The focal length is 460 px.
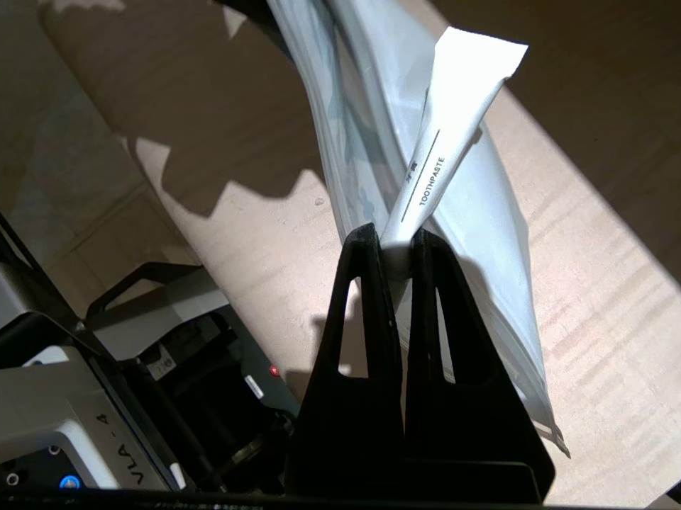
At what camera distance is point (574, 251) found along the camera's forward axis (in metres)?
0.25

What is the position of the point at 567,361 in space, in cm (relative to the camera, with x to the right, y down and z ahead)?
(12.3, 5.8, 24.3)

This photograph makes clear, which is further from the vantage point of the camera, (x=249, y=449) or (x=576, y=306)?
(x=249, y=449)

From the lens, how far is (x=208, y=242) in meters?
0.28

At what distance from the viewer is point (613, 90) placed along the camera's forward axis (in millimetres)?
263

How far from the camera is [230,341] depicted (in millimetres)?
832

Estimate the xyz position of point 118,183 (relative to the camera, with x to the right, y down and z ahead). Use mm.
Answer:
(-525, -169, 1095)

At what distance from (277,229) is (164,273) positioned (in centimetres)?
64.1

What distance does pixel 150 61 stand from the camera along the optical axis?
29.4 cm

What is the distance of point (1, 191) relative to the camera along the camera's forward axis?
3.752 feet

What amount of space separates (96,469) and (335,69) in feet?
1.07

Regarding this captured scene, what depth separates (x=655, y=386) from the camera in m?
0.24

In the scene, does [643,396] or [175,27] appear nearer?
[643,396]

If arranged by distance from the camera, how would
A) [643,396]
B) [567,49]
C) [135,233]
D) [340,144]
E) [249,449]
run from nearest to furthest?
[340,144] → [643,396] → [567,49] → [249,449] → [135,233]

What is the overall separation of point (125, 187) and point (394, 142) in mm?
1109

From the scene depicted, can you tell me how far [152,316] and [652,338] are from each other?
0.73 metres

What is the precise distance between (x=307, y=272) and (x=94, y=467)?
210 millimetres

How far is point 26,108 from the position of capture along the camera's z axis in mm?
1158

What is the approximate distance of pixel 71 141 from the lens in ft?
3.70

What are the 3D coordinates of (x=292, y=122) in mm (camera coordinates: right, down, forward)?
(-29, -80, 277)

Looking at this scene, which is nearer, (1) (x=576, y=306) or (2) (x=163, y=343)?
(1) (x=576, y=306)

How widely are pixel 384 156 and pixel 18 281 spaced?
1.256 ft

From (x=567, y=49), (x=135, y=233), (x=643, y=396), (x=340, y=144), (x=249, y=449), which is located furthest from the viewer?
(x=135, y=233)
